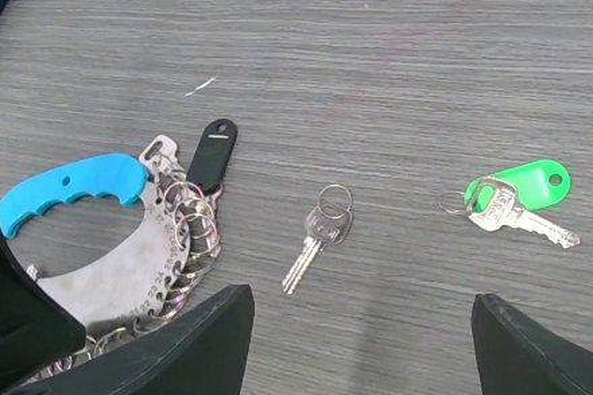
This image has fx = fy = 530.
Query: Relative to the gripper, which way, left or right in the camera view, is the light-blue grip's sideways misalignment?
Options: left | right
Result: left
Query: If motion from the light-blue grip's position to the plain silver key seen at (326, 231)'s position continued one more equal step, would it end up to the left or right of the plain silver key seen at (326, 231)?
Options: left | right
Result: right
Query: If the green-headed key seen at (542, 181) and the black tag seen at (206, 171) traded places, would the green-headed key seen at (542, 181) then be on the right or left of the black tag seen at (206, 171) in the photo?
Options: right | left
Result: left
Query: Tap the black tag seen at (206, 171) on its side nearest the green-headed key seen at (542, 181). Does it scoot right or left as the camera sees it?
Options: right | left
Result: left
